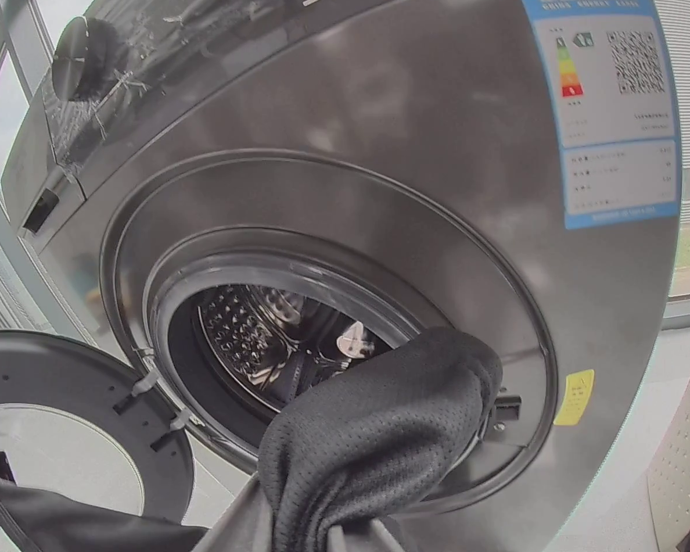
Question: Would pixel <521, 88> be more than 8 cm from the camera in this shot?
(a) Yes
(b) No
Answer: a

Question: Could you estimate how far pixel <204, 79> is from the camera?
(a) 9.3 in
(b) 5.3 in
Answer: b

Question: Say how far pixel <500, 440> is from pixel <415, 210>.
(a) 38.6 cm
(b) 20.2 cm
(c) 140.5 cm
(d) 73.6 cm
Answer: b

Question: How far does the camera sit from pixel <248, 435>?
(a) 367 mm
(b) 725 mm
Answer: a

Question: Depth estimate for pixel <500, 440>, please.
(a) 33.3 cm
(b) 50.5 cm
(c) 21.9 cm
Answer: c

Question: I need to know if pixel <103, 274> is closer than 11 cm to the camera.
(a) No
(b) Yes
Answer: a

